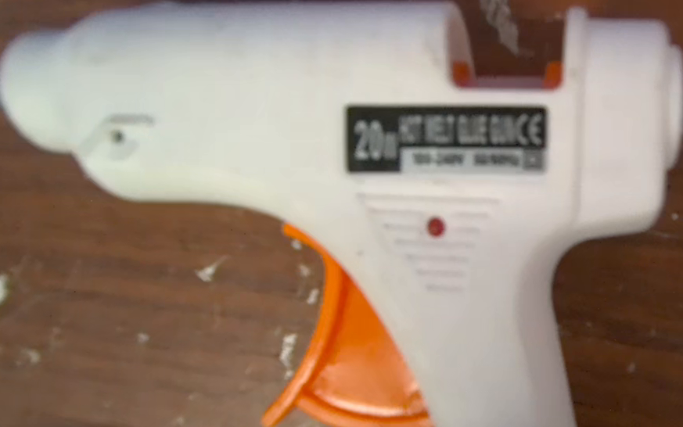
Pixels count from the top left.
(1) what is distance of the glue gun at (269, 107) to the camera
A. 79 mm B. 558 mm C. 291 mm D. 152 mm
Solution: A. 79 mm
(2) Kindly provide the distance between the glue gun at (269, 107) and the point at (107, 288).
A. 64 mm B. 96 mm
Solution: A. 64 mm
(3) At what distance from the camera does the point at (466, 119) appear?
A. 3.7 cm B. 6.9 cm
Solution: B. 6.9 cm
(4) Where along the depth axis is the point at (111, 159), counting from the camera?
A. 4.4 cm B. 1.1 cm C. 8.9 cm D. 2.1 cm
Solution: C. 8.9 cm
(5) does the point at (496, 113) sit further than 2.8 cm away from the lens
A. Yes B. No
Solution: A. Yes
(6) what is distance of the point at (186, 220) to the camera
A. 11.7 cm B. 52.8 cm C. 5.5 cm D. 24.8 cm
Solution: A. 11.7 cm
